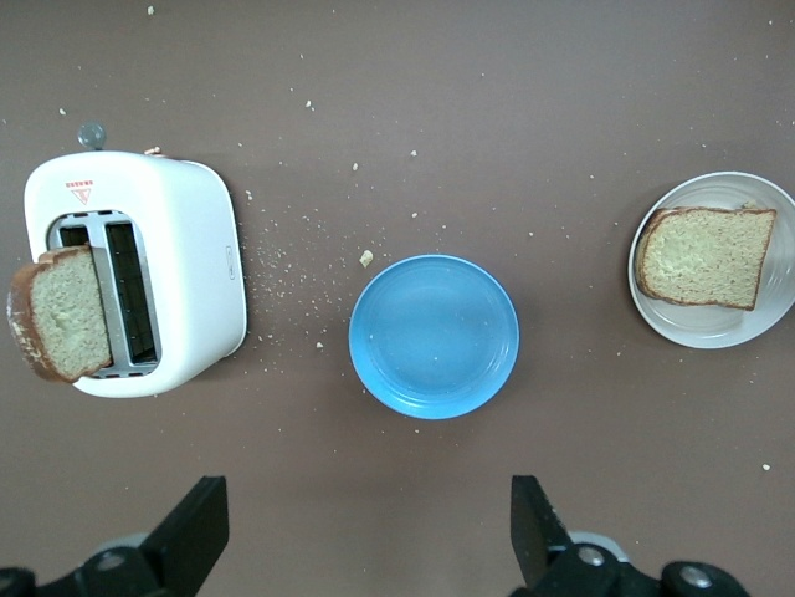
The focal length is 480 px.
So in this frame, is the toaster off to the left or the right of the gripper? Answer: left
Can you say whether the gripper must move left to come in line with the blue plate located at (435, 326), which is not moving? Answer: no
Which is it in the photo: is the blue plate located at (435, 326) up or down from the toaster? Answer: down
